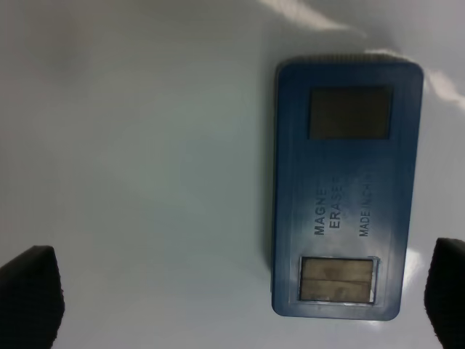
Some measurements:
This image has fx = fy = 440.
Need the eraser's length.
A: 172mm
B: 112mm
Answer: B: 112mm
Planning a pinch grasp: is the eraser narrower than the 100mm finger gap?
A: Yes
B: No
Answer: A: Yes
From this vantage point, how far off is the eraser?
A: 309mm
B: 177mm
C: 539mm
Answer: B: 177mm
